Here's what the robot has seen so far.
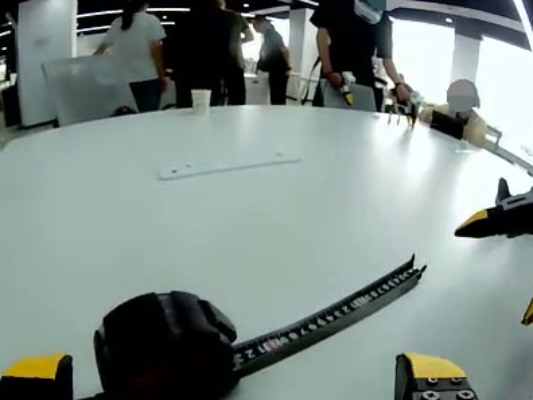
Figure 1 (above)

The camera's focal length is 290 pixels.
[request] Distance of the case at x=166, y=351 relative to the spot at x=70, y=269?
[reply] 22.2 cm
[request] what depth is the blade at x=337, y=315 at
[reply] 23.5 cm
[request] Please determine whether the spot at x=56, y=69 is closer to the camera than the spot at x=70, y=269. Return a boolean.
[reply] false
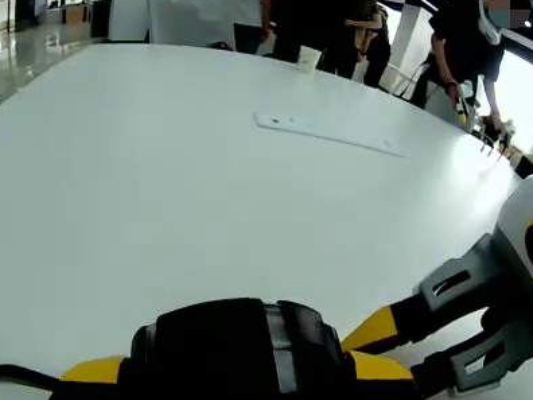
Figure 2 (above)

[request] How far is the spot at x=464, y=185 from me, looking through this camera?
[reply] 52.8 cm
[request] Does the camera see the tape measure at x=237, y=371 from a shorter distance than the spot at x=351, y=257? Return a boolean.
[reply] true
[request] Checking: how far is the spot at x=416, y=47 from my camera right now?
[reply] 458.1 cm
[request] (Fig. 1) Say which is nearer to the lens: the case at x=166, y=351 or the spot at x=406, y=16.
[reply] the case at x=166, y=351
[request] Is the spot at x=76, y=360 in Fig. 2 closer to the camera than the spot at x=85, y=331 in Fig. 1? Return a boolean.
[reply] true
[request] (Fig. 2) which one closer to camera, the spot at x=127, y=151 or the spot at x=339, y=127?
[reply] the spot at x=127, y=151
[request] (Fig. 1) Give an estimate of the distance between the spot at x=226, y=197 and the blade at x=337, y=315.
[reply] 25.4 cm
